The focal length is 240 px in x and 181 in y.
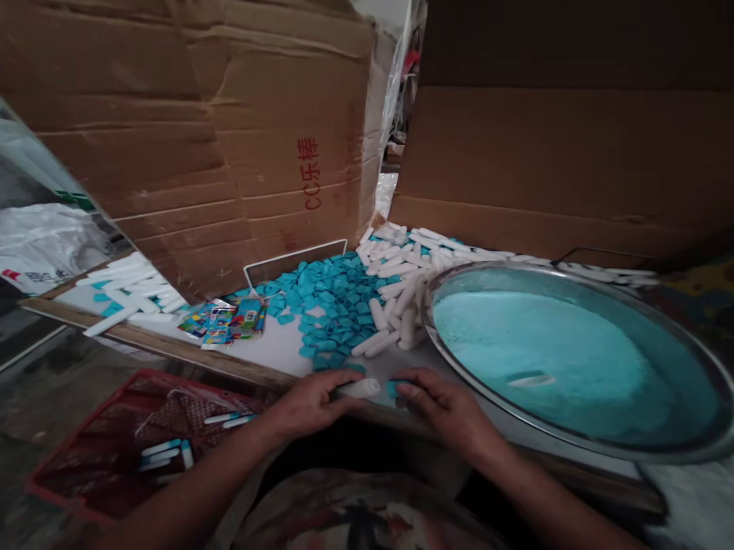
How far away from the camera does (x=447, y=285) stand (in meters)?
0.490

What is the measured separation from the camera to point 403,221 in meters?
0.662

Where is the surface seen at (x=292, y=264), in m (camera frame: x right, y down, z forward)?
(-0.160, -0.031, 0.499)

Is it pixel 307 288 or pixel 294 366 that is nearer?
pixel 294 366

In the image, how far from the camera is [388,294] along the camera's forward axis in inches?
19.17

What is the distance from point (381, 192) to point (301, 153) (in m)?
0.622

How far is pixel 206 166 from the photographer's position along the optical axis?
10.92 inches

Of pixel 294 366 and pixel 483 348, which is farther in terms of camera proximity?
pixel 483 348

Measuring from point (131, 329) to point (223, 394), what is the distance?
0.477m

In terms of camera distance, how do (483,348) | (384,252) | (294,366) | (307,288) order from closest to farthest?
(294,366), (483,348), (307,288), (384,252)

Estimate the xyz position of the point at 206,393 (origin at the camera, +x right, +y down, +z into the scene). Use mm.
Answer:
(-516, 507, 712)

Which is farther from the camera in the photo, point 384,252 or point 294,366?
point 384,252

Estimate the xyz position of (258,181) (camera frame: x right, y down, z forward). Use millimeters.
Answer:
(-155, -176, 326)

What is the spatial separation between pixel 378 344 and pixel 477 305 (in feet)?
0.698

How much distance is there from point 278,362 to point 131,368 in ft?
3.588

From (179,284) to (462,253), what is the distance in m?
0.602

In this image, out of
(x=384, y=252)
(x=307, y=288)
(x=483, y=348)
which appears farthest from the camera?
(x=384, y=252)

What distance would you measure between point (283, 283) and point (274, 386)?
0.251 m

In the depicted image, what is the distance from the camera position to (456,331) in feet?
1.381

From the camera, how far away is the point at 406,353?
42.4 centimetres

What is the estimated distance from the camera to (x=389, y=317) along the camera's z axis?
0.462m

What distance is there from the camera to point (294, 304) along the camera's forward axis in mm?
461

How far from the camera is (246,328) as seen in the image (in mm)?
391
